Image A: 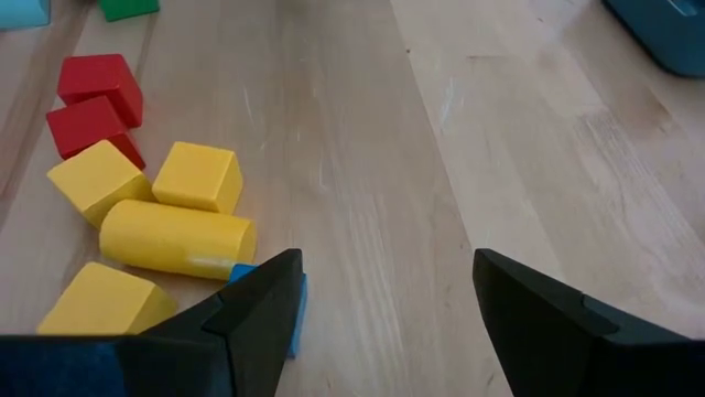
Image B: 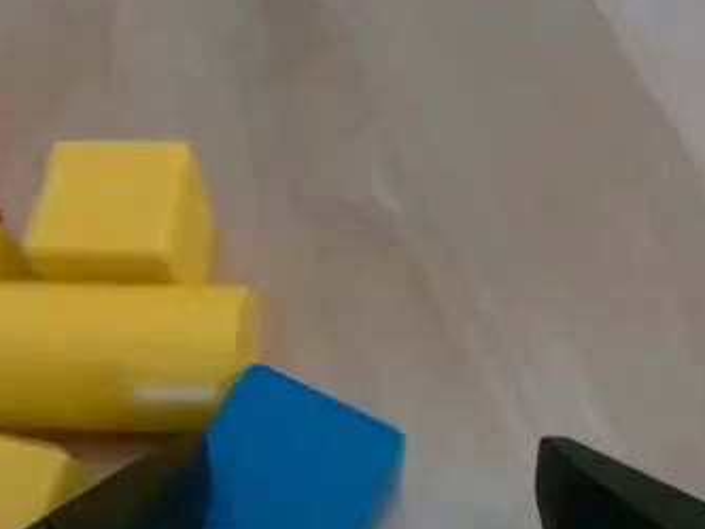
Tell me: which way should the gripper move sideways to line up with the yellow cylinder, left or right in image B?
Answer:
left
